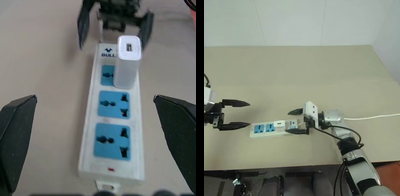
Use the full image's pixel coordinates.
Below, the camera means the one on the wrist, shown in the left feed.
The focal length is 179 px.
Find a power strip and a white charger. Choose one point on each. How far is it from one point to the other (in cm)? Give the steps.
Power strip: at (114, 132), depth: about 17.7 cm
White charger: at (128, 60), depth: about 17.6 cm
Gap in the image plane: about 7.2 cm
Depth gap = 17.7 - 17.6 = 0.1 cm
Straight-line distance = sqrt(gap in the image plane^2 + depth gap^2) = sqrt(7.2^2 + 0.1^2) = 7.2 cm
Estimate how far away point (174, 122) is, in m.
0.083
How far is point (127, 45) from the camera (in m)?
0.187
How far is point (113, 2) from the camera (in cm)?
23.7
